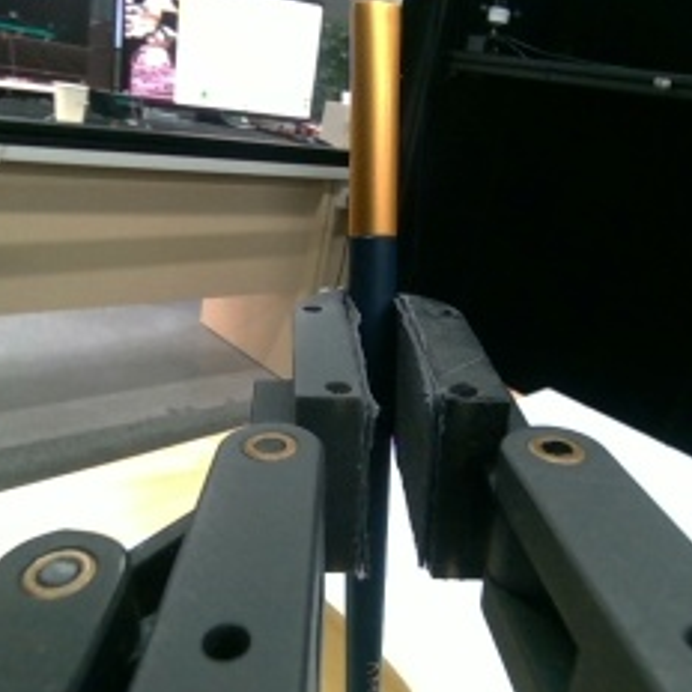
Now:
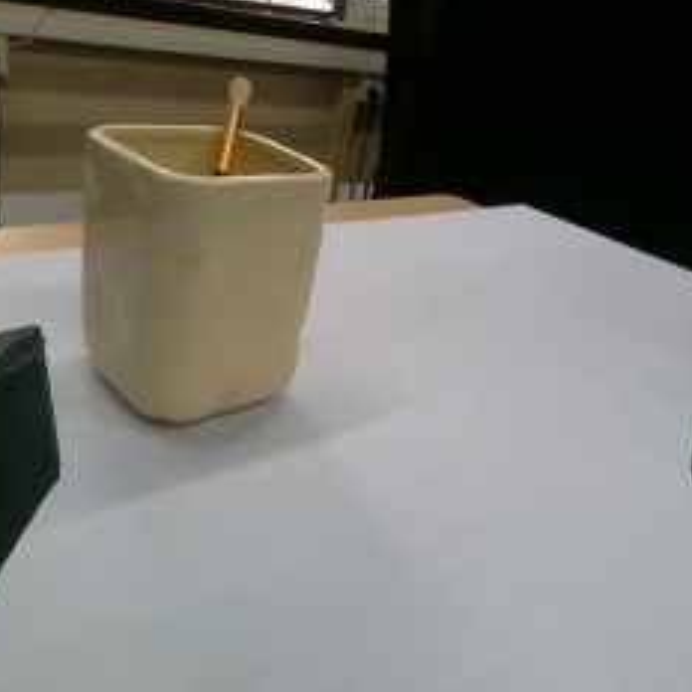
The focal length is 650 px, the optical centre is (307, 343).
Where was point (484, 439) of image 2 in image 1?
out of view
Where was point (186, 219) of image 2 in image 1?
out of view
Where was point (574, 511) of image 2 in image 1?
out of view
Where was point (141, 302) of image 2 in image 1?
out of view
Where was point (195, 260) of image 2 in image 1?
out of view
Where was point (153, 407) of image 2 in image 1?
out of view
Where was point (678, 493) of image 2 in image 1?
out of view
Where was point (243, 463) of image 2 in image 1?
out of view
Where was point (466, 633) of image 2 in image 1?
out of view
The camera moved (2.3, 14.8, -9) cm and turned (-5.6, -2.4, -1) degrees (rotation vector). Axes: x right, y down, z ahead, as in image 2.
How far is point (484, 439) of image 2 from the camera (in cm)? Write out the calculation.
Match in image 1: out of view, so can't triangulate
Estimated depth ≈ 31.6 cm
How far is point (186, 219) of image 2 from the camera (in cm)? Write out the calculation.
Match in image 1: out of view, so can't triangulate
Estimated depth ≈ 23.0 cm
